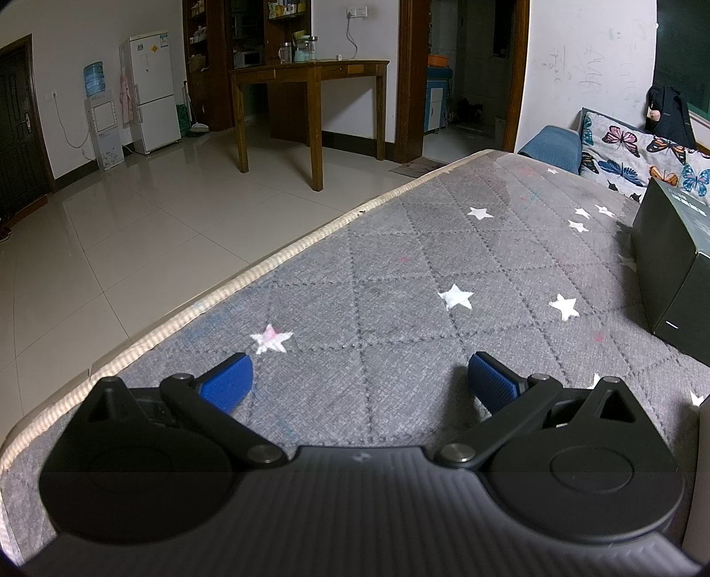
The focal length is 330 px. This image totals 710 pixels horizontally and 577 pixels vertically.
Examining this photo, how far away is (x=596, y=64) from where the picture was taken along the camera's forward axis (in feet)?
3.924

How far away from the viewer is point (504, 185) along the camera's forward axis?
0.352 metres

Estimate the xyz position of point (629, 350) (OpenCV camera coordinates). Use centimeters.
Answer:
(17.2, 4.7, 15.5)

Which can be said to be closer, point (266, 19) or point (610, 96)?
point (610, 96)

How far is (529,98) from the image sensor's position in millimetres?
1574

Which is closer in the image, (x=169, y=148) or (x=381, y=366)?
(x=381, y=366)

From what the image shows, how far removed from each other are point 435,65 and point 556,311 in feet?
10.883

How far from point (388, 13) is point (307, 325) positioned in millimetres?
2428

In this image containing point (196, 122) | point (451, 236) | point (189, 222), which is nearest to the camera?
point (451, 236)

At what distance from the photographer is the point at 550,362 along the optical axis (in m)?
0.155

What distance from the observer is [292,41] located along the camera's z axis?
2377 mm

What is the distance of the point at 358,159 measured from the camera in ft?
7.979

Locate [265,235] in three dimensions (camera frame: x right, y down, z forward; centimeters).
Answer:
(-45.6, -19.5, 154.1)

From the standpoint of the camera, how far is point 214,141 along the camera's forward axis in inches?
122.52

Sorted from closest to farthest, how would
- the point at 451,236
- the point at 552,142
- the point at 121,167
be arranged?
the point at 451,236 < the point at 552,142 < the point at 121,167

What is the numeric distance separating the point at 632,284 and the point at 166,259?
5.452 ft

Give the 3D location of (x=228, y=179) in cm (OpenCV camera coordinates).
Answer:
(-93.8, -68.5, 215.2)

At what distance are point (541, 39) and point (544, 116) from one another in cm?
49.1

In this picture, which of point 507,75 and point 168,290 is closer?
point 168,290

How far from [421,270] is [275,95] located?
3164 millimetres

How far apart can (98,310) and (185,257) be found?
49.8 cm

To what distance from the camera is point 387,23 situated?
180.0 cm

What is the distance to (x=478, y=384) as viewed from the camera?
0.130 metres
